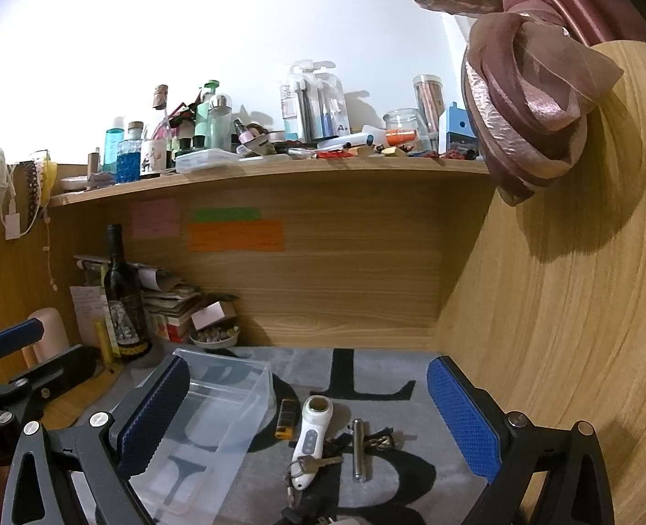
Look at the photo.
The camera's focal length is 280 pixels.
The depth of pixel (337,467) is 0.277 metres.
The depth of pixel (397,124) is 0.397 metres.
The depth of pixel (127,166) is 0.369 metres.
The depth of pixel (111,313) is 0.408 metres.
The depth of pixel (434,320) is 0.568 metres.
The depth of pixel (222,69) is 0.515 metres.
